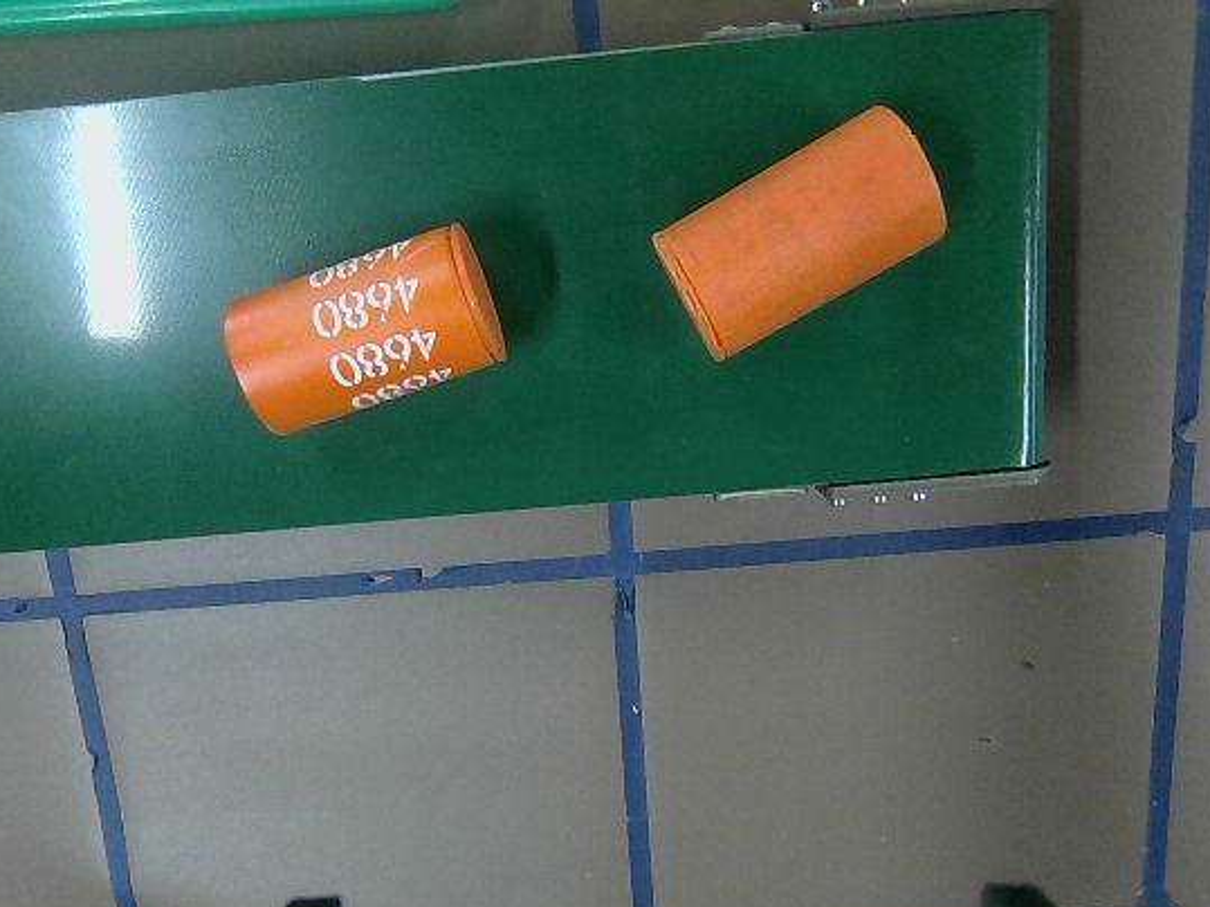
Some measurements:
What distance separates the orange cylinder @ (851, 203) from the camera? roughly 12.7 in
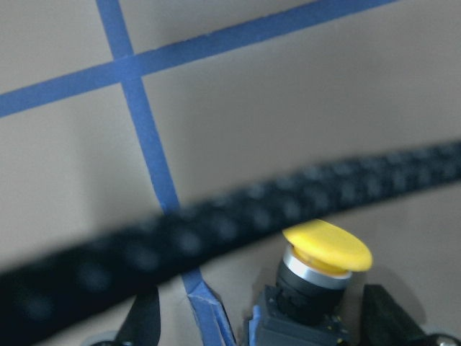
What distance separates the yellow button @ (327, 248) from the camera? roughly 5.3 in
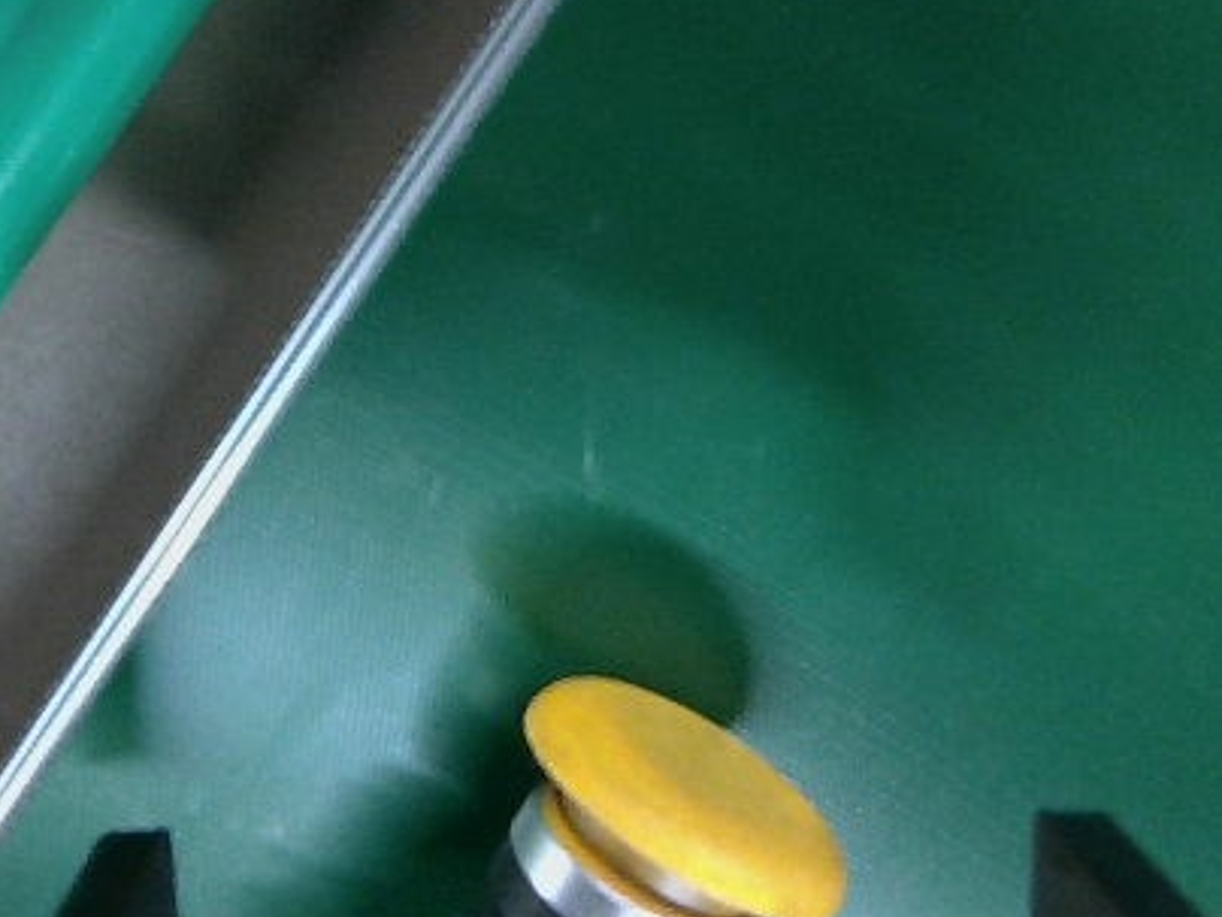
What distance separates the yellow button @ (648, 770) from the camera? roughly 6.0 in
